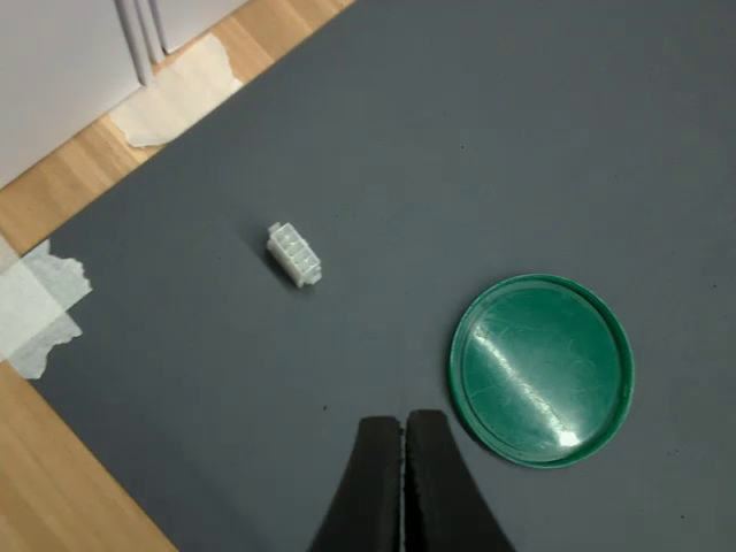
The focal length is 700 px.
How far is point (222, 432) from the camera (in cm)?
29.8
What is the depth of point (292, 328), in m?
0.311
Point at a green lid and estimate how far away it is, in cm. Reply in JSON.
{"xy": [541, 366], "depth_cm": 31.9}
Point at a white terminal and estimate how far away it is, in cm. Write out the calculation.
Location: (296, 254)
Edge pixels: (271, 226), (316, 282)
Span in the image = √((316 - 271)² + (282 - 226)²) = 72 px
Physical span ≈ 3.2 cm
Depth = focal length × physical span / span in the image = 700 × 3.2 / 72 = 31.1 cm
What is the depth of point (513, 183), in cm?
33.7
